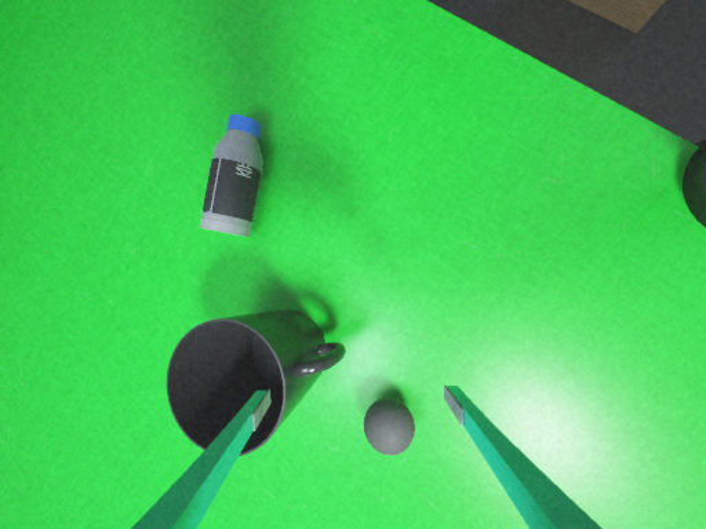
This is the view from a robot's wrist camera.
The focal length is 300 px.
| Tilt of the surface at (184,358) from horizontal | 88° |
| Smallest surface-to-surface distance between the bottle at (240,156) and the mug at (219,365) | 7.5cm |
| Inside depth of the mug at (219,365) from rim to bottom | 9.8cm |
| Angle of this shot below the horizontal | 77° |
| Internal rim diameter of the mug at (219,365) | 8.8cm |
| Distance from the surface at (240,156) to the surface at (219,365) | 18.7cm |
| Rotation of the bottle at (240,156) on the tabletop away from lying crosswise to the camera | 79° |
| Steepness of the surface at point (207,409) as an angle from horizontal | 88° |
